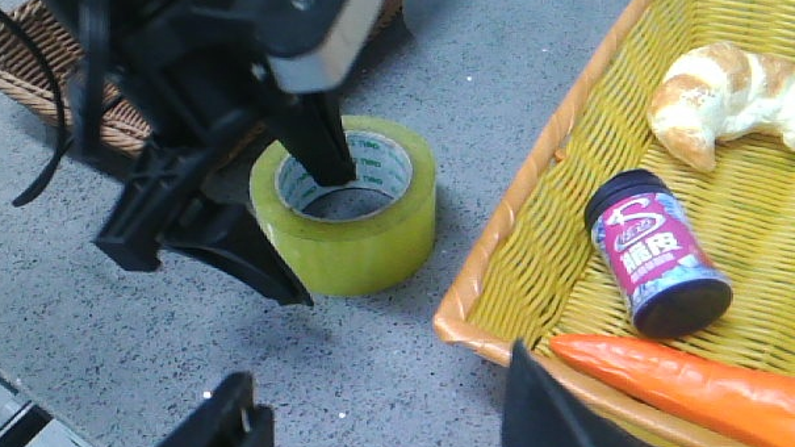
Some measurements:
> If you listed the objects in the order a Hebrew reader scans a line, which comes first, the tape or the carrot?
The carrot.
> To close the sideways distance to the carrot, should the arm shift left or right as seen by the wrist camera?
Right.
